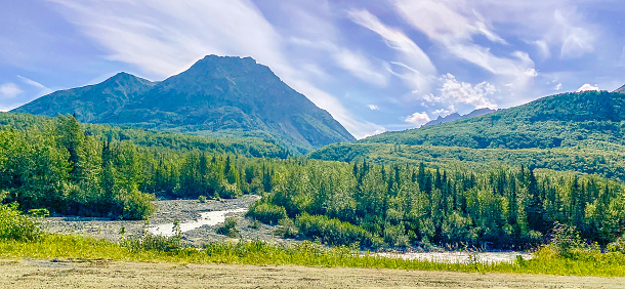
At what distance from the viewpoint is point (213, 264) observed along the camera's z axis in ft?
48.1

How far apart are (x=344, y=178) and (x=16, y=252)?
5317 cm

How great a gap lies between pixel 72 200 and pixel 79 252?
129ft

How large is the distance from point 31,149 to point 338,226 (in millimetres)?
40795

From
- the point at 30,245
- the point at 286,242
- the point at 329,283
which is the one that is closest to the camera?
the point at 329,283

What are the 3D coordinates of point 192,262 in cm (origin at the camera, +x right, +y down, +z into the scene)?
(-501, 492, 1480)

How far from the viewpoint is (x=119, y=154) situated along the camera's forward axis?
63.5m

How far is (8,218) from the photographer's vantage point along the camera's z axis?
1652cm

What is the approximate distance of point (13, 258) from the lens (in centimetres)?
1295

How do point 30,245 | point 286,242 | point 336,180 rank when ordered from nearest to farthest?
point 30,245 → point 286,242 → point 336,180

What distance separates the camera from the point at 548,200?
163 feet

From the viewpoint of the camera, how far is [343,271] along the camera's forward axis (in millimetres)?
14695

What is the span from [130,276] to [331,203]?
141ft

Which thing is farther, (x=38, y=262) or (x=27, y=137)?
(x=27, y=137)

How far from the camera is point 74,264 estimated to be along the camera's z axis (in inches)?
513

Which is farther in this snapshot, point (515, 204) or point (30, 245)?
point (515, 204)

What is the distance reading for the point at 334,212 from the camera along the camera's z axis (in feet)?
173

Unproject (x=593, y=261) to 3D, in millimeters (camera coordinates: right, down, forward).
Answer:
(14401, 6007, 18219)

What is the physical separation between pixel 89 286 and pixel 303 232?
37082 millimetres

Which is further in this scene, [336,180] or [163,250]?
[336,180]

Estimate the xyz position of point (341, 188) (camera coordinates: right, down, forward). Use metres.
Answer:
(4.70, 7.01, 57.31)

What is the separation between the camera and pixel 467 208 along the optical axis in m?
51.4

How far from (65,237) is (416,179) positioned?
51444 millimetres
